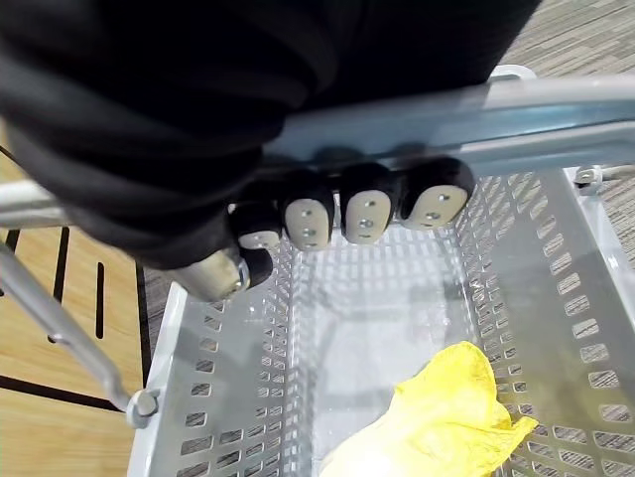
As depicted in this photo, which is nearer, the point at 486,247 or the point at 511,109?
the point at 511,109

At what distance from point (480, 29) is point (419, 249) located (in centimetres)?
33.9

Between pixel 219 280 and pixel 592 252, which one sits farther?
pixel 592 252

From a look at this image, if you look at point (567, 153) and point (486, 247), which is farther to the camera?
point (486, 247)

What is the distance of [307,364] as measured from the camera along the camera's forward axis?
0.340 meters

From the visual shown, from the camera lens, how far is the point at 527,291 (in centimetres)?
22.0

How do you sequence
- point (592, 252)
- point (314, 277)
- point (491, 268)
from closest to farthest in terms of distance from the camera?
1. point (592, 252)
2. point (491, 268)
3. point (314, 277)

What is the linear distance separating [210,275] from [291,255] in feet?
0.994

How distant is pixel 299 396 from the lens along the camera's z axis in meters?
0.323

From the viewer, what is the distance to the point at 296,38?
4.7 centimetres

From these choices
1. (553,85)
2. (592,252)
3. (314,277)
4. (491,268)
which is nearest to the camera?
(553,85)

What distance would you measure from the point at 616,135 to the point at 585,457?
20.3 centimetres

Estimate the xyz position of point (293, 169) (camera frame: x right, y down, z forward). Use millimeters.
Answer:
(-5, -24, 87)

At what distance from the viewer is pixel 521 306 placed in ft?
0.748

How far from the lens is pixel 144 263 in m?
0.076

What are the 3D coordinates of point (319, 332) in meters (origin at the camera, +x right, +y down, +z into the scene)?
(0.011, 0.097, 0.355)

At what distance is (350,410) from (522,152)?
0.975 feet

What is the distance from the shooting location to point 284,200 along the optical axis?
3.50 inches

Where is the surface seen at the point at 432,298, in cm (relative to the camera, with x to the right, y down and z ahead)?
(14.0, 5.6, 34.5)

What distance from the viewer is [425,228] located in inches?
3.85

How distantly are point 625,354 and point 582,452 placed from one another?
7.6cm

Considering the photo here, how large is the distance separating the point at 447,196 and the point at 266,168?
0.174 ft

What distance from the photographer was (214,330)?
21.6 cm
